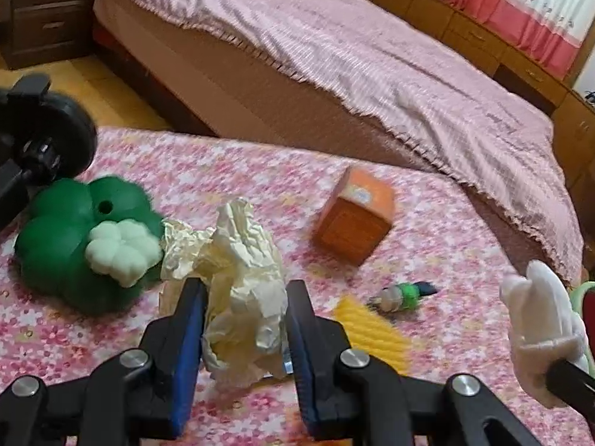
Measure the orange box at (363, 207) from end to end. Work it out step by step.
Physical span ≈ 6.2 cm
Opposite edges: (336, 255), (379, 180)
Apparent span = √((379 - 336)² + (255 - 180)²) = 86 px
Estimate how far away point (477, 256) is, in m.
0.32
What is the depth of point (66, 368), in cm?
14.9
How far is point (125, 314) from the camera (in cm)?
18.4
